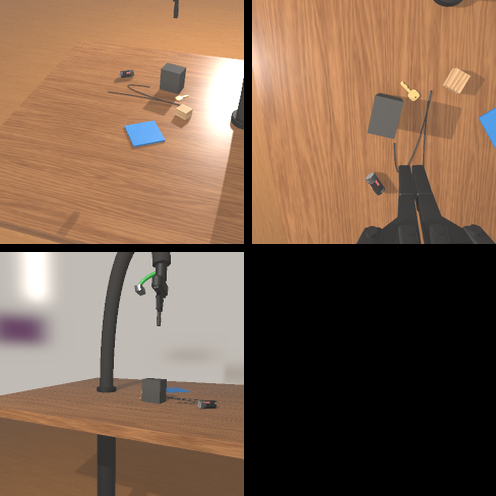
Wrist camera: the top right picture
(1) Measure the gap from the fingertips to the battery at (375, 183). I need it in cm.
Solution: 30.5 centimetres.
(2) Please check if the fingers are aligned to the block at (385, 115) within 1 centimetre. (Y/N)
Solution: N
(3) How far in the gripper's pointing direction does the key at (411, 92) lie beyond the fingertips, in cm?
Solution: I'd say 27.1 centimetres.
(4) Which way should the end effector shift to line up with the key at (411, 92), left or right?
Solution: Hmm, right.
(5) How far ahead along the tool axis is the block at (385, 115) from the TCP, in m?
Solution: Roughly 0.192 metres ahead of the tips.
